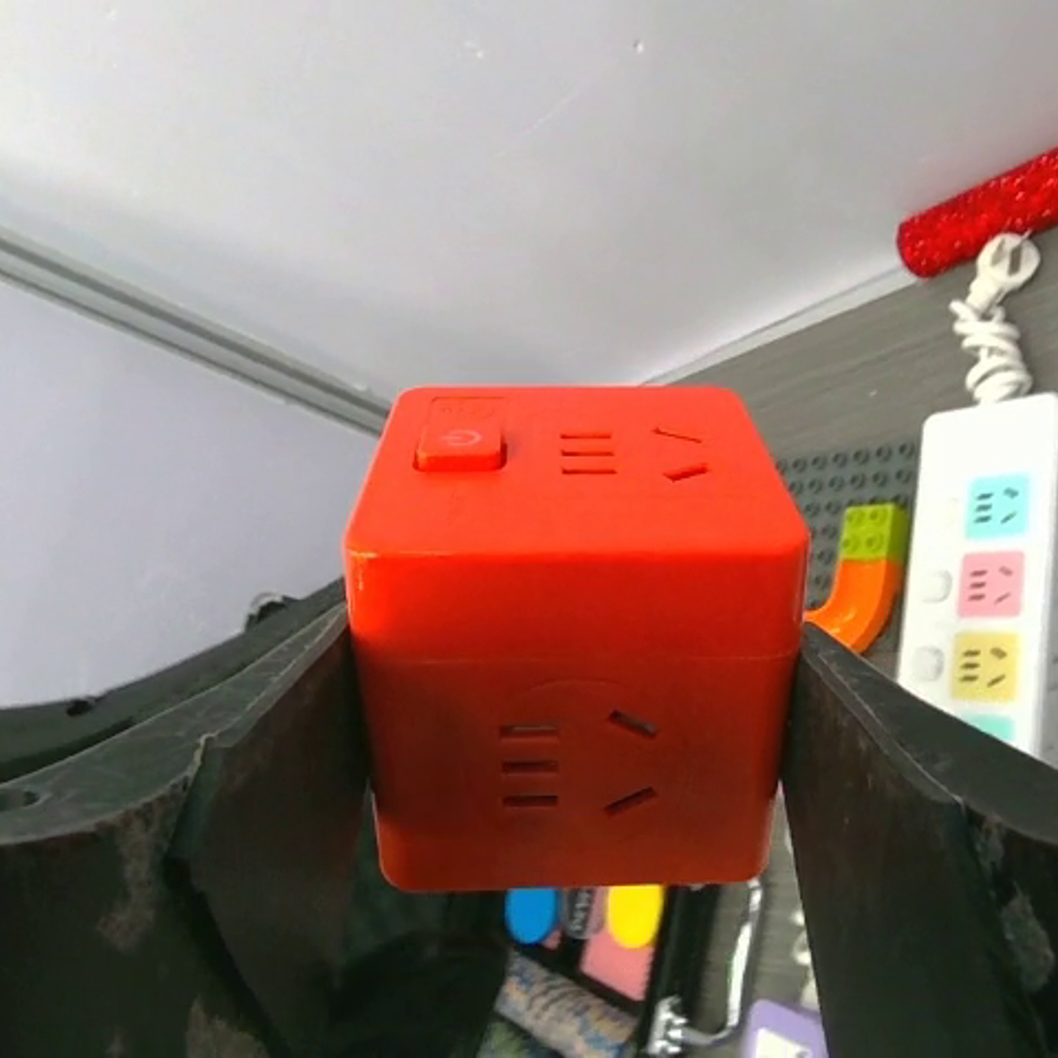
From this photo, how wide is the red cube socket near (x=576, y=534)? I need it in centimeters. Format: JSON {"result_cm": 5.7}
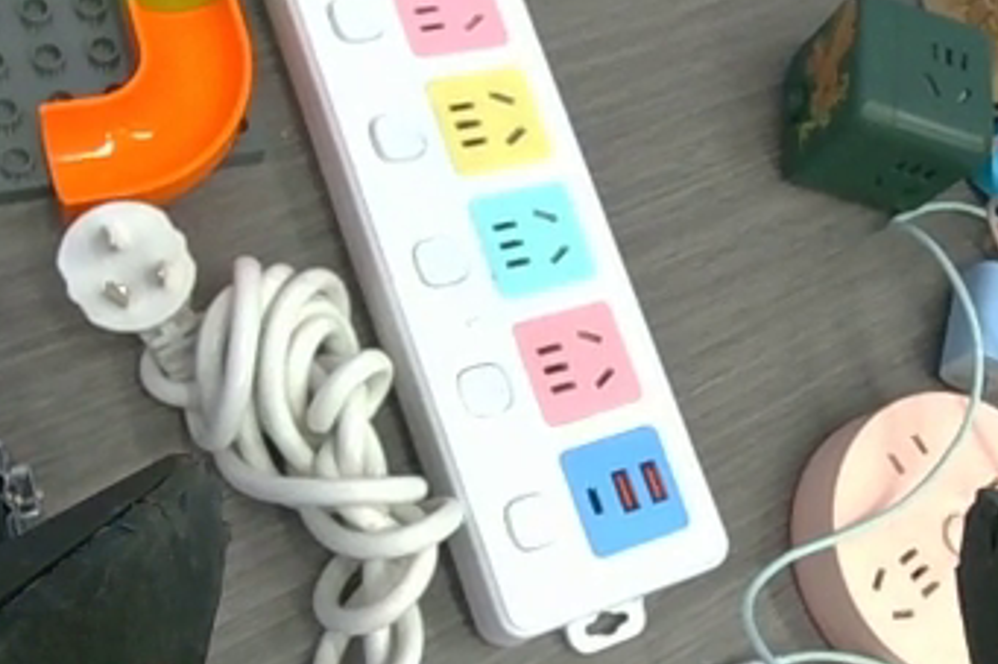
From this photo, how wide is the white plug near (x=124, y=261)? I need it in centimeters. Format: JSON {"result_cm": 3.2}
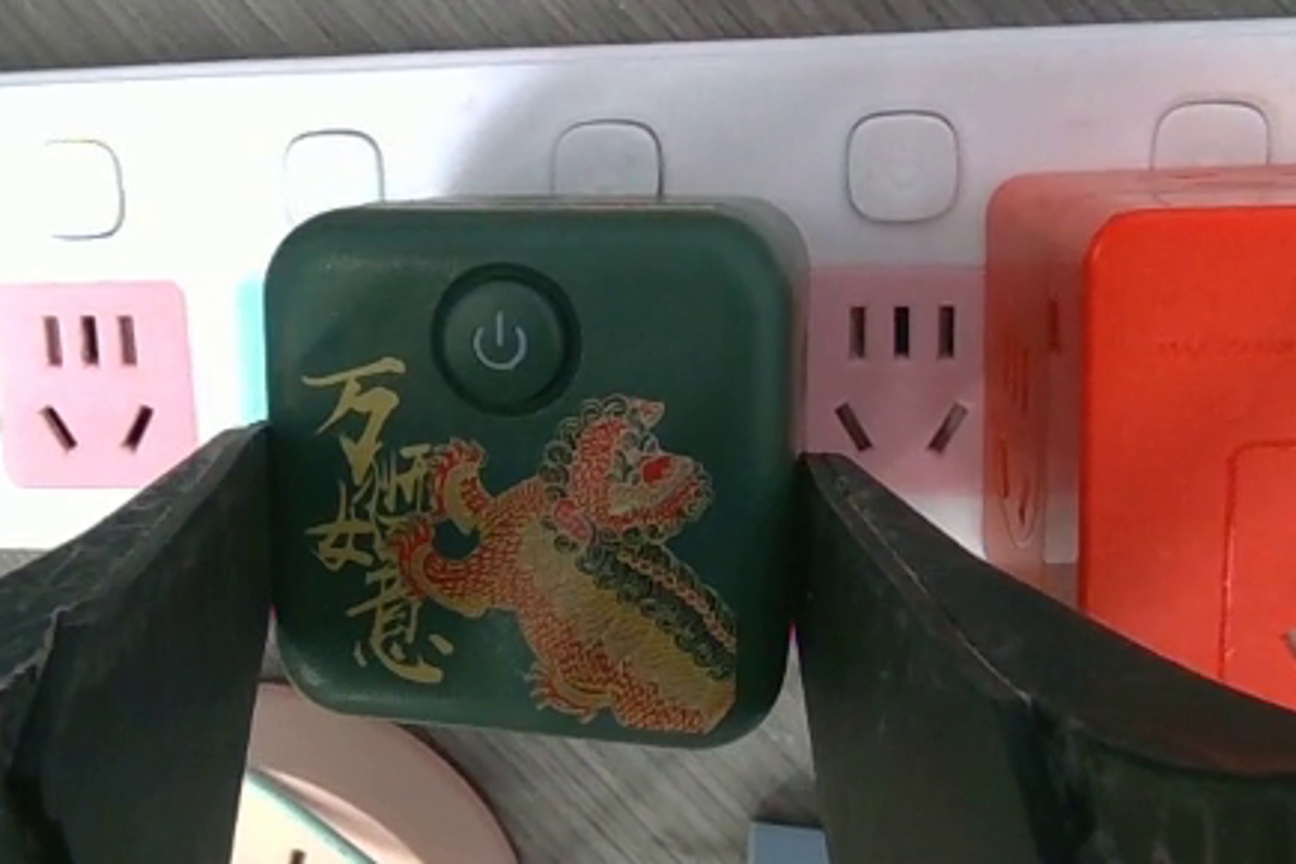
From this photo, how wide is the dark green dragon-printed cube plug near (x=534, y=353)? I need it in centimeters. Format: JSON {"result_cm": 5.3}
